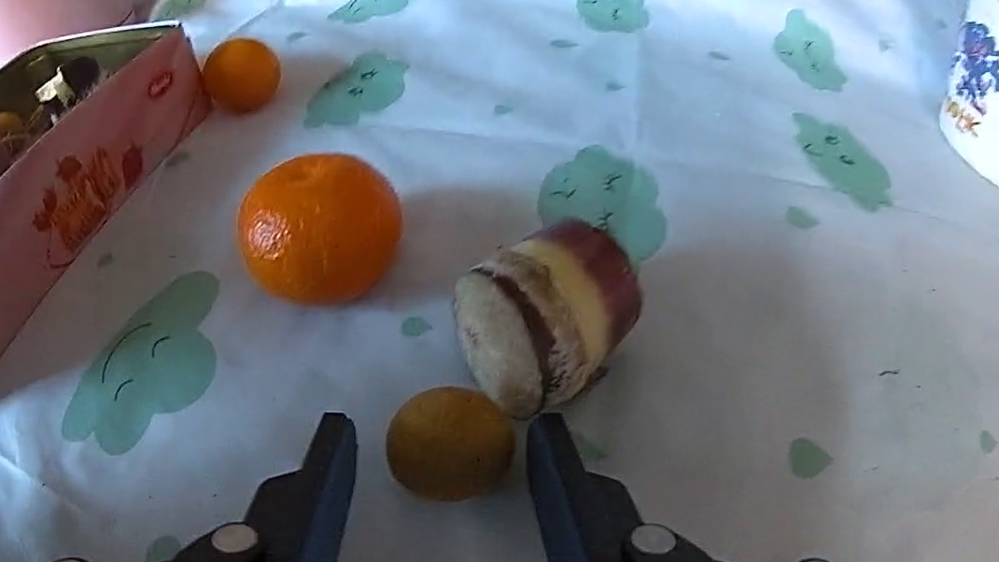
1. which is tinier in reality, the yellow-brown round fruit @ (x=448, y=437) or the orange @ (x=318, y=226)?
the yellow-brown round fruit
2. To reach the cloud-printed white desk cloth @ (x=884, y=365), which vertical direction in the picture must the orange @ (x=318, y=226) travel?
down
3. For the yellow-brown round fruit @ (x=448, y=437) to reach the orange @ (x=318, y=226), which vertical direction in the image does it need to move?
up
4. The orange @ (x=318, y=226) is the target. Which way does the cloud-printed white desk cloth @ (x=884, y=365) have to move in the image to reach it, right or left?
left
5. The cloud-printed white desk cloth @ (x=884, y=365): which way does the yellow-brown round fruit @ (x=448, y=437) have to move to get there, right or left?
right
